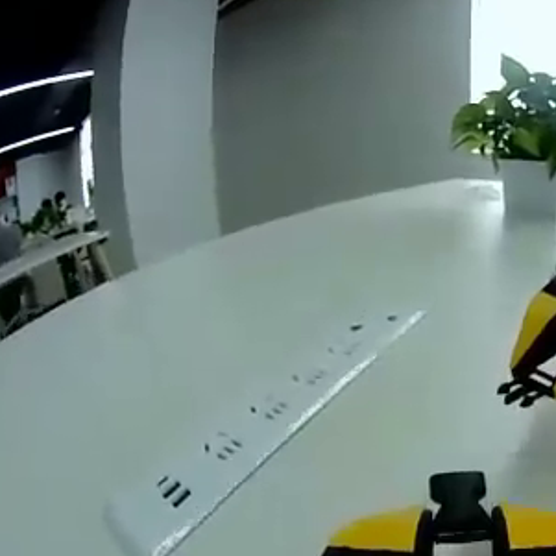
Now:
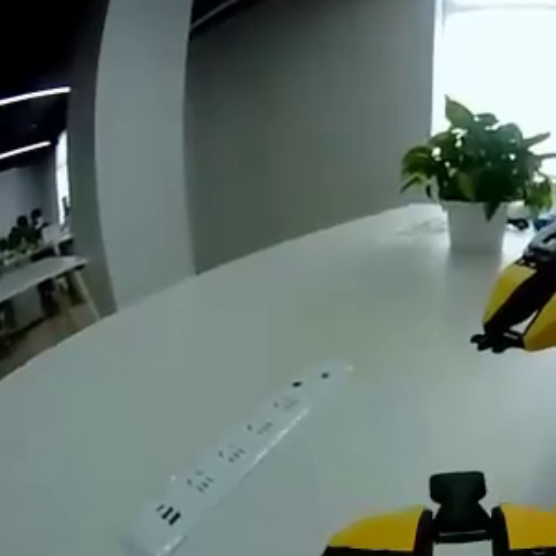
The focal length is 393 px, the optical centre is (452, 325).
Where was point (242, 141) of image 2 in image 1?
[274, 119]
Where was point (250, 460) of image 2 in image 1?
[295, 419]
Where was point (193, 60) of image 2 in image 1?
[221, 39]
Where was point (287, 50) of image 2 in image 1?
[319, 28]
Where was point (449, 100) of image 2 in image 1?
[505, 57]
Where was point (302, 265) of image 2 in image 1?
[345, 223]
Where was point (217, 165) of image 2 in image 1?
[247, 143]
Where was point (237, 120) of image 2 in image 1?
[268, 98]
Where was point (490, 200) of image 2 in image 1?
[553, 158]
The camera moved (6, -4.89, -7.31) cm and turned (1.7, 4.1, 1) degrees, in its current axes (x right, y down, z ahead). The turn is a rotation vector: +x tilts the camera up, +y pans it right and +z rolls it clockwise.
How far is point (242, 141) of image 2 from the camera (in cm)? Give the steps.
Match in image 1: (274, 119)
Lens distortion: too large to triangulate
Depth: about 250.5 cm
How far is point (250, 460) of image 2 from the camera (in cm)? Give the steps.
Match in image 1: (295, 419)
Lens distortion: too large to triangulate
Depth: about 29.0 cm
